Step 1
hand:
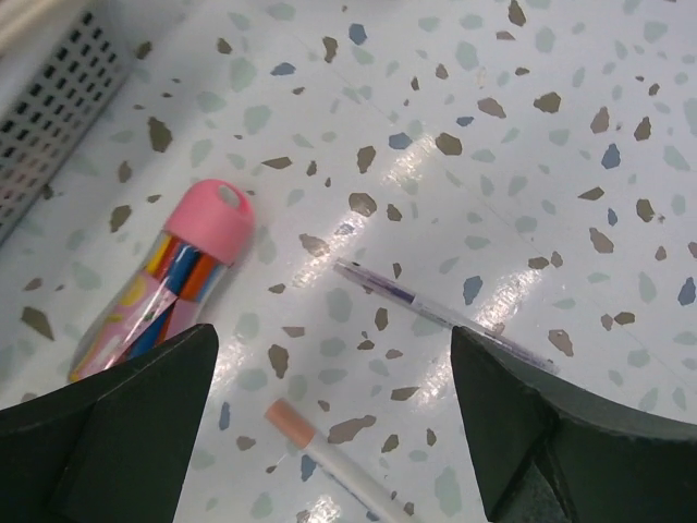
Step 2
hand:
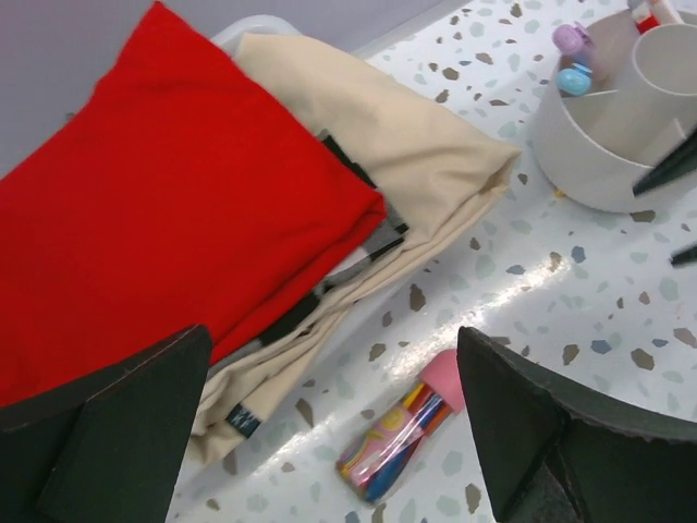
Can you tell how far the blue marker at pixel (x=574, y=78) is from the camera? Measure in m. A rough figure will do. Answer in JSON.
{"result_m": 0.30}

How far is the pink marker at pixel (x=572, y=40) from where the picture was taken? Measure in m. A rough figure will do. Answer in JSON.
{"result_m": 0.29}

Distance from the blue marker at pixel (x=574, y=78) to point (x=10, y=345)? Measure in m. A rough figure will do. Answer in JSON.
{"result_m": 0.43}

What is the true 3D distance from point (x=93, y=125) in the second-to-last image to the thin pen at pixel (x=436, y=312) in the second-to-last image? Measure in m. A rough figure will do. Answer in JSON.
{"result_m": 0.25}

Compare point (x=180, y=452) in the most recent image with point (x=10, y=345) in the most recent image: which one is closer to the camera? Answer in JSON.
{"result": "point (x=180, y=452) in the most recent image"}

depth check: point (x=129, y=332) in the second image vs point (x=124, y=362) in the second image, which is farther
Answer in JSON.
{"result": "point (x=129, y=332) in the second image"}

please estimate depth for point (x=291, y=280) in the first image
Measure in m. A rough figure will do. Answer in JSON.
{"result_m": 0.27}

